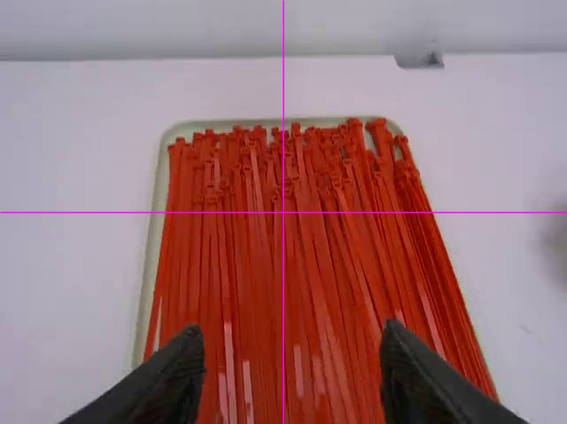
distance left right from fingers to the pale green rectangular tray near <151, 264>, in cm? About 12.0 centimetres left.
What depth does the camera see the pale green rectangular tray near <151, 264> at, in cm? Around 29.3 centimetres.
